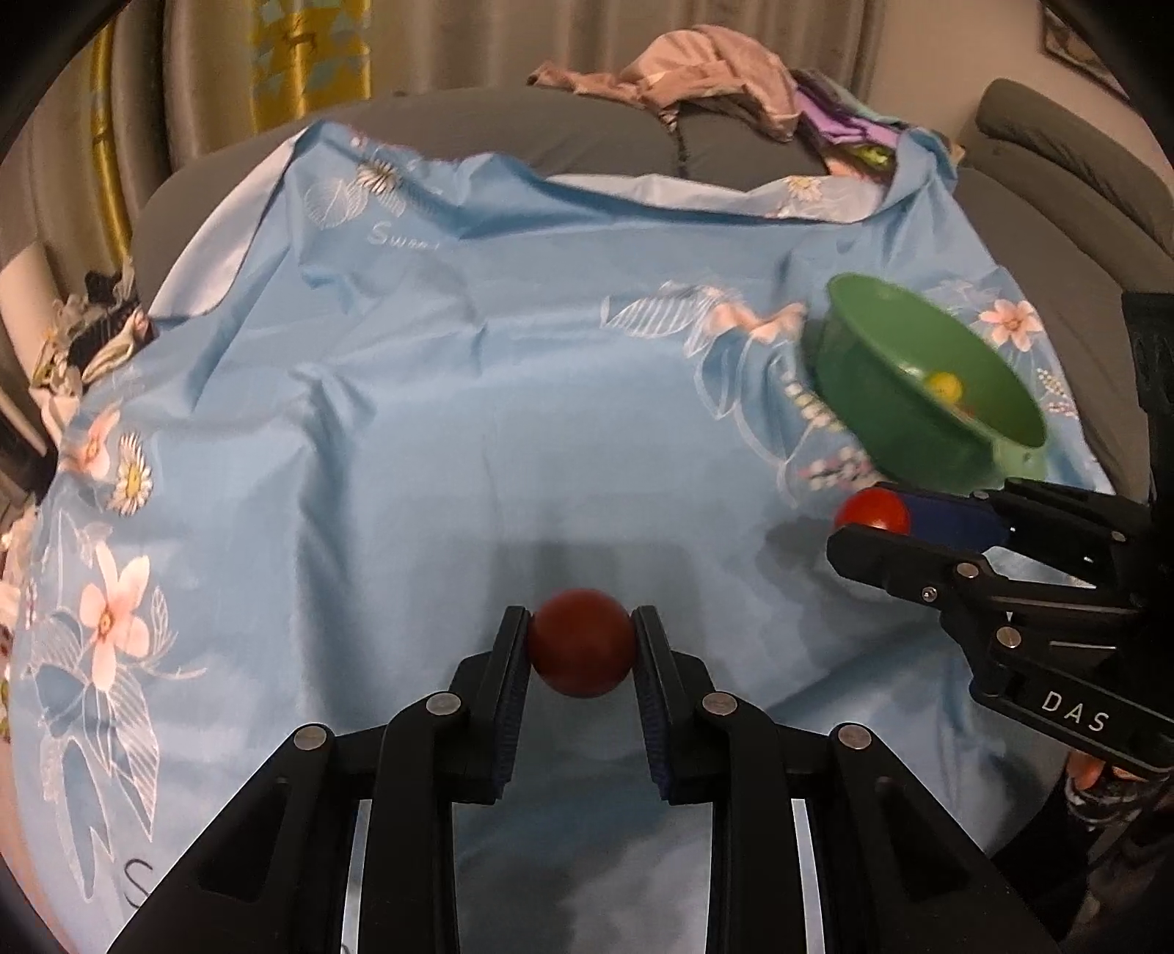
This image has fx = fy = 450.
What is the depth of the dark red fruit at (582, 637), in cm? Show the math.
Real size: about 2.7 cm
Edges: (580, 698), (584, 588)
Size in pixels = sqrt((584 - 580)^2 + (698 - 588)^2) = 110 px
Distance from the camera = focal length * real size / size in pixels = 450 * 2.7 / 110 = 11.0 cm
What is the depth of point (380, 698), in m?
0.15
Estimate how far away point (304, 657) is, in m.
0.14
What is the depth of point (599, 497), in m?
0.23
